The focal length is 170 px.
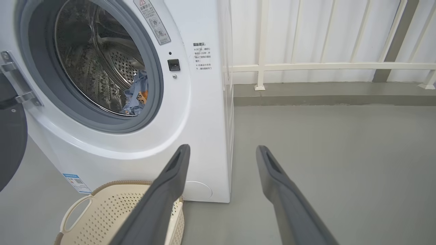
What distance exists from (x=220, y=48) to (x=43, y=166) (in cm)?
104.0

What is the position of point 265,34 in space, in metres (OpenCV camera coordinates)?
(0.254, -0.477, 0.892)

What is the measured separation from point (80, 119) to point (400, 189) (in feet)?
3.26

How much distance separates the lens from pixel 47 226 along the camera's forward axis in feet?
1.70

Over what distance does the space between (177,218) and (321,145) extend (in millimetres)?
665

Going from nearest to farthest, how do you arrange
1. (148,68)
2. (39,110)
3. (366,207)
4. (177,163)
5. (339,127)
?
1. (177,163)
2. (148,68)
3. (39,110)
4. (366,207)
5. (339,127)

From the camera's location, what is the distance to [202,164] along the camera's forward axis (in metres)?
0.44

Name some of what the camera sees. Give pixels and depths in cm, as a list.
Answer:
- white railing (306, 64): 100.1 cm
- basket (119, 205): 51.4 cm

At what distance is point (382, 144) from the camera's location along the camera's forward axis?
70.3 cm

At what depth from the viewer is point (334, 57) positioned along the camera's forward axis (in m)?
1.00

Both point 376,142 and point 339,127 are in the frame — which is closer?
point 376,142

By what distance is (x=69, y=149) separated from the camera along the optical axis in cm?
46.6

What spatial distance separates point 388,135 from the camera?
29.19 inches

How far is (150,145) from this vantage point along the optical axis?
44.1 cm

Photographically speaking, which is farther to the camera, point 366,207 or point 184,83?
point 366,207

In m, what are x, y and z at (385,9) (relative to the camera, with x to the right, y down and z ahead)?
(0.926, -0.628, 0.856)

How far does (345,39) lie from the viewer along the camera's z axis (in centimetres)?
94.8

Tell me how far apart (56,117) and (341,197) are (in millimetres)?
873
